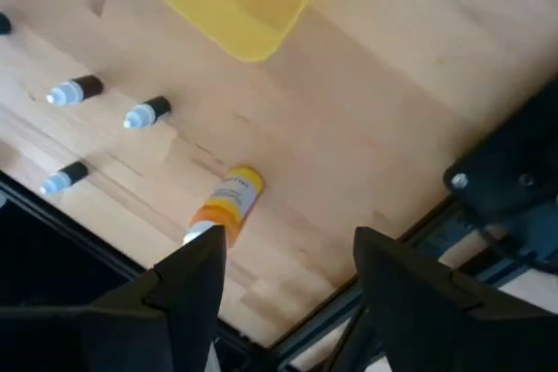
claw tip to the small yellow bottle located at x=225, y=210 distance (centimeters) = 13.3
